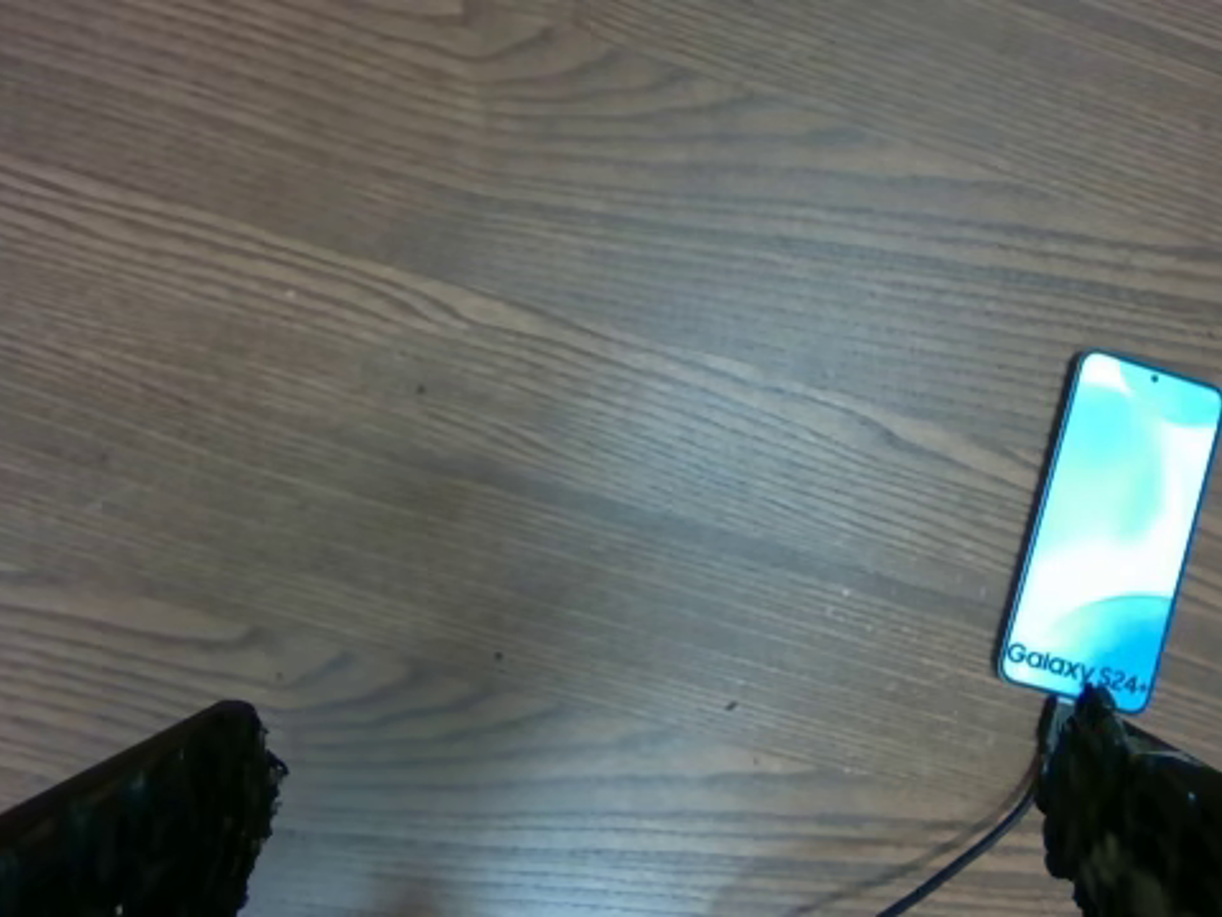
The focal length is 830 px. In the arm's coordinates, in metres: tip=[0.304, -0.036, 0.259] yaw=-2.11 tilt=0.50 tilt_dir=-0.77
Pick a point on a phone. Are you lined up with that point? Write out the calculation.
Phone: at (1139, 431)
Where the gripper would land: (595, 554)
Gap right in the image ≈ 0.249 m
Gap up in the image ≈ 0.057 m
Image right, in the arm's axes = (cos(yaw), sin(yaw)) = (cos(-2.11), sin(-2.11)) = (-0.513, -0.858)
Image up, in the arm's axes = (-sin(yaw), cos(yaw)) = (0.858, -0.513)
Move = gap right × image right + gap up × image up = 0.249 × (-0.513, -0.858) + 0.057 × (0.858, -0.513) = (-0.079, -0.243) m
New position = tip + move = (0.304, -0.036) + (-0.079, -0.243) = (0.225, -0.279) m
Distance to move = √((-0.079)² + (-0.243)²) = 0.256 m
Lined up (within 0.02 m)? 0.256 ≥ 0.02, so no
